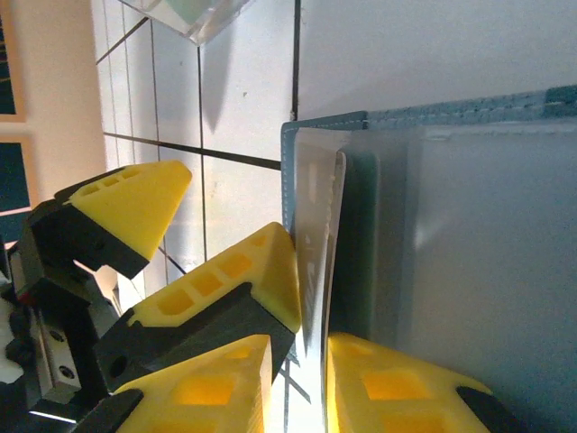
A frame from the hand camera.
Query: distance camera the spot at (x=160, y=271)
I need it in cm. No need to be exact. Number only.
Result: 35
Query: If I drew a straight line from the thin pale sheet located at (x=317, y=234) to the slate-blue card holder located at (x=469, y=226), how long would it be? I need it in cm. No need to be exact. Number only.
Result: 5
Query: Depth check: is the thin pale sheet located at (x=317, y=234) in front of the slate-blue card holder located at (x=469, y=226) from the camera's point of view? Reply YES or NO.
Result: NO
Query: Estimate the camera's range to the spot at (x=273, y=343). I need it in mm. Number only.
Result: 124
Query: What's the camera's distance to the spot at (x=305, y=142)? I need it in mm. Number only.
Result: 122
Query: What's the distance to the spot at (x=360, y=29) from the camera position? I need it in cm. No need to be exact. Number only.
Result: 11
